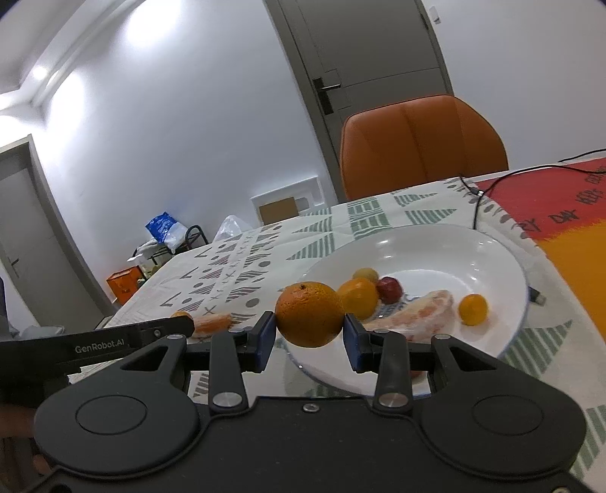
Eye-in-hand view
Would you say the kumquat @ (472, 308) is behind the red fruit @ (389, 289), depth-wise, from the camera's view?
No.

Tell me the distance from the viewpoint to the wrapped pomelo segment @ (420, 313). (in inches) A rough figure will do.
Approximately 8 in.

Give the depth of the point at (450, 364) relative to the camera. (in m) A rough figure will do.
Approximately 0.07 m.

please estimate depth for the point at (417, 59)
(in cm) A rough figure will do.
Approximately 127 cm.

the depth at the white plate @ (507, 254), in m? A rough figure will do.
Approximately 0.20 m.

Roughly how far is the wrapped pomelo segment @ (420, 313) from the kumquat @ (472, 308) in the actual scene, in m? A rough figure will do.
Approximately 0.04 m.

